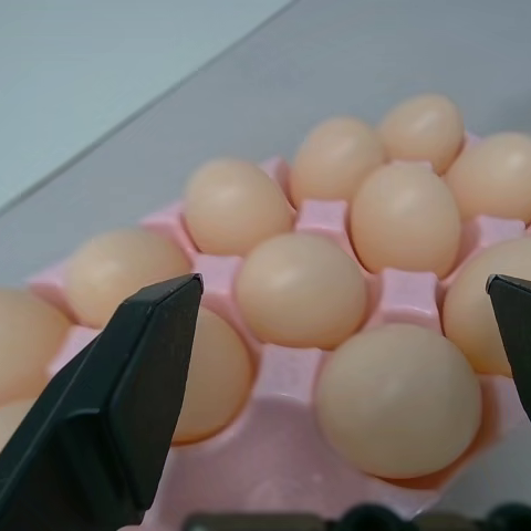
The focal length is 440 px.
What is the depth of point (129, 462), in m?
0.064
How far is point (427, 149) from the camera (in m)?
0.184
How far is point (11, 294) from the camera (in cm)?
13.4
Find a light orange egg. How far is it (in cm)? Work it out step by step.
Pixel: (236, 207)
Opposite edges: (188, 229), (274, 182)
Span in pixels = √((274 − 188)² + (229 − 182)²) = 98 px
True span ≈ 3.6 cm
Distance = focal length × true span / span in pixels = 440 × 3.6 / 98 = 16.2 cm
